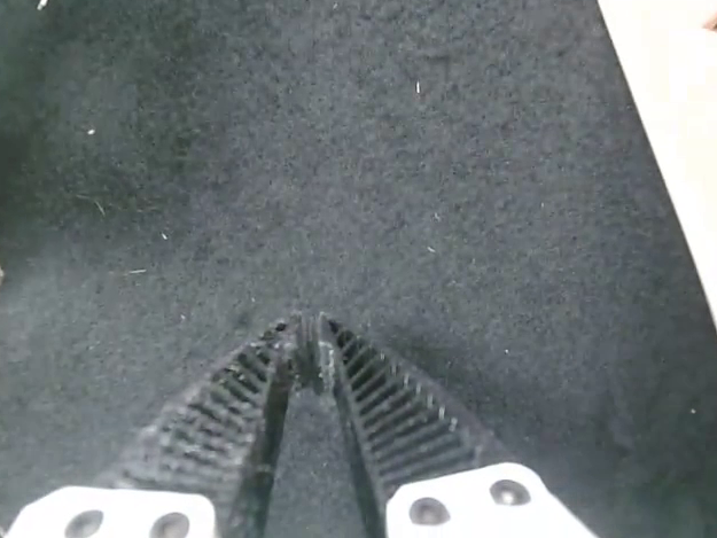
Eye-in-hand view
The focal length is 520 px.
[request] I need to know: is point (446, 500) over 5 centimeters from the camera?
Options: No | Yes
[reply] Yes
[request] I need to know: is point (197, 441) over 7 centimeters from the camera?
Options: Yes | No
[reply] Yes
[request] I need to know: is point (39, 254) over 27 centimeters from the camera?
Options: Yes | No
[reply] No
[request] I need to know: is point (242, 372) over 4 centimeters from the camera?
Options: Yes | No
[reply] Yes
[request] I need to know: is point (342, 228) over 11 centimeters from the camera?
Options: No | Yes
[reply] Yes
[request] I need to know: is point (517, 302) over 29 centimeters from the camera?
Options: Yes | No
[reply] No
